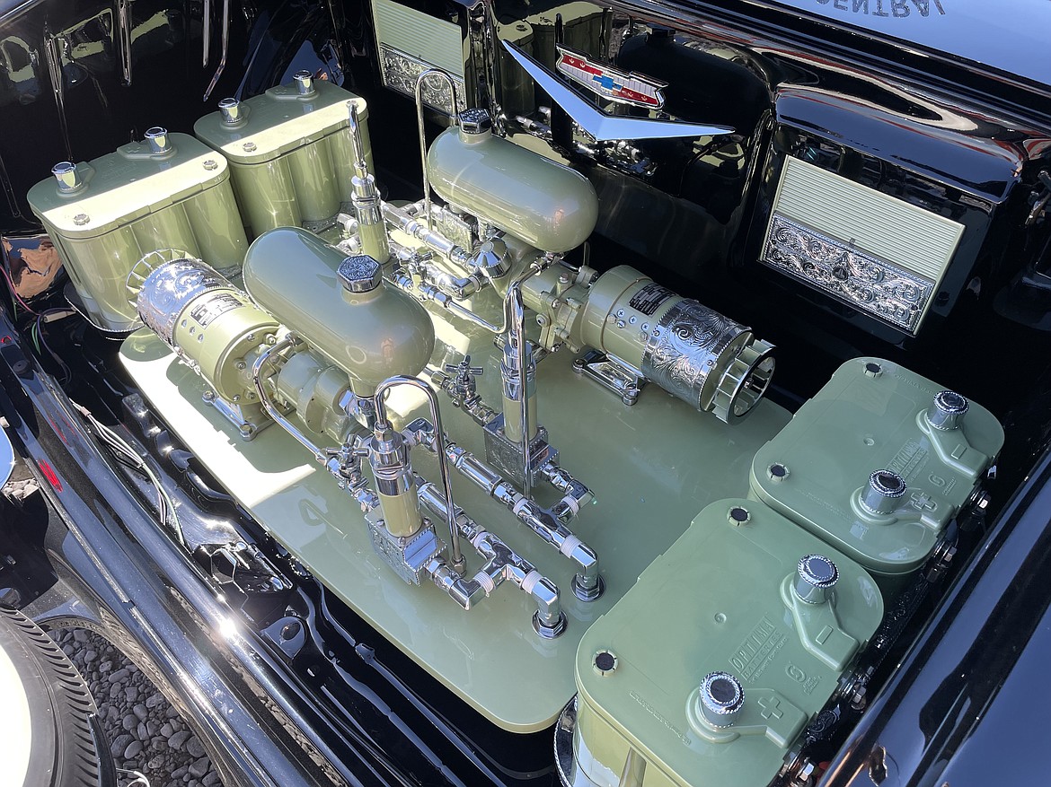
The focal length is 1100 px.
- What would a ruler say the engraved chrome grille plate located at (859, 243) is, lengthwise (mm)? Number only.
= 225
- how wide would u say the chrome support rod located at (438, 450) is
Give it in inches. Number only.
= 2.9
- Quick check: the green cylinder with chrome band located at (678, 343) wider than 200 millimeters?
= no
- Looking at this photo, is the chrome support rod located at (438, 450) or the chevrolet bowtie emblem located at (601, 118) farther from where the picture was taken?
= chevrolet bowtie emblem
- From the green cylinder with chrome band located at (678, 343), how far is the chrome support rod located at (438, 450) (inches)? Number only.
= 15.9
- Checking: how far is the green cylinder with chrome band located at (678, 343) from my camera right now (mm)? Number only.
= 1478
